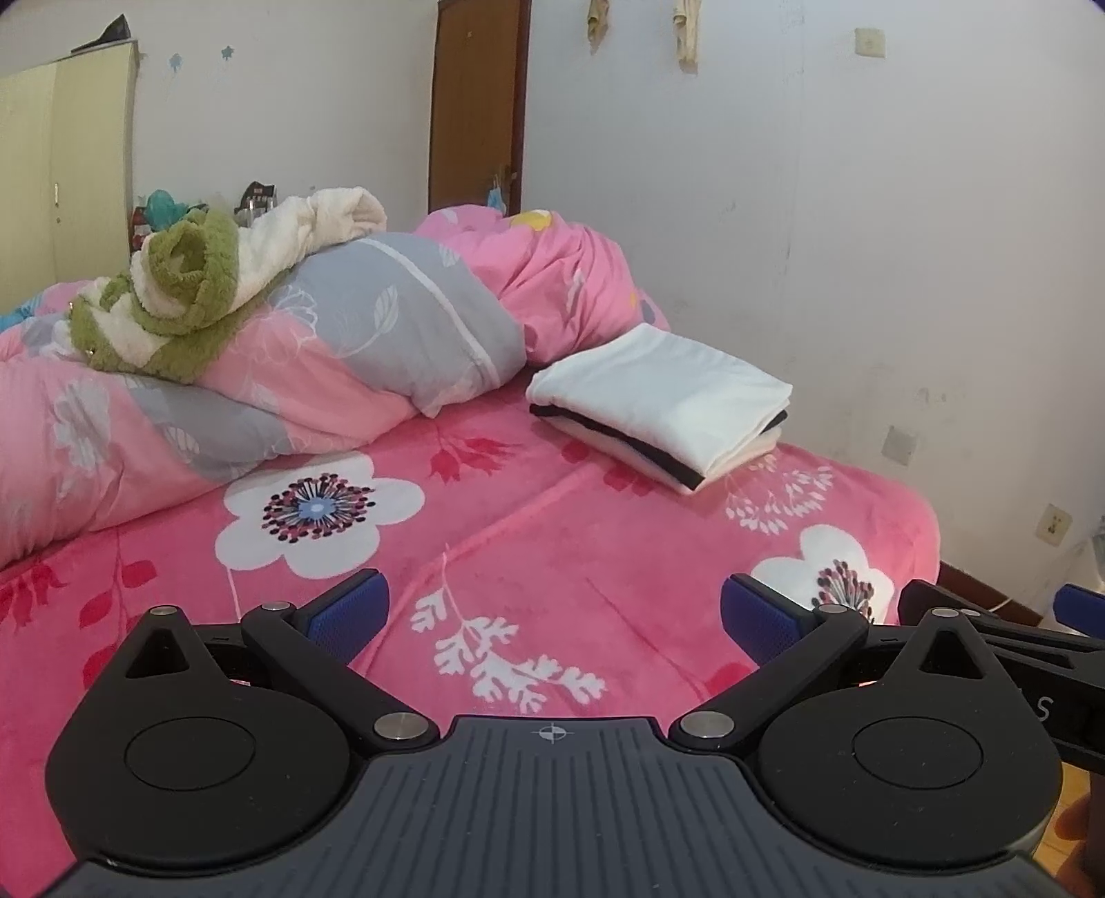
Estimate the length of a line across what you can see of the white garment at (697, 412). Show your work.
True size ≈ 29.7 cm
Endpoints: (582, 352), (769, 450)
Size in the image = √((769 - 582)² + (450 - 352)²) = 211 px
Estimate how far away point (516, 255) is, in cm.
76.3
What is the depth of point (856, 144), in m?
1.005
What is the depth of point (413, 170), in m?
2.511
